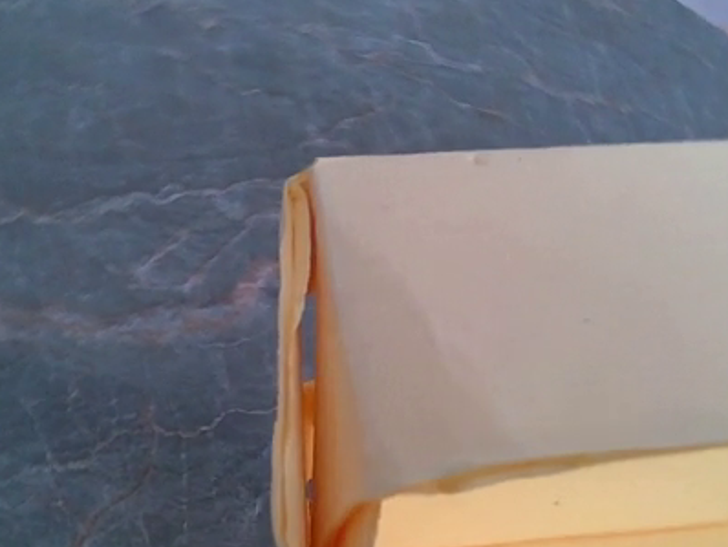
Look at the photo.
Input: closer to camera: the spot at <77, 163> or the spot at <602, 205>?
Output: The spot at <602, 205>
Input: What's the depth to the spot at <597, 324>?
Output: 73 millimetres
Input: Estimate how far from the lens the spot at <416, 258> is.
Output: 75 millimetres
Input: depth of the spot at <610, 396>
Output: 68 millimetres
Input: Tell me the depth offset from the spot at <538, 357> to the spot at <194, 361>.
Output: 122 millimetres
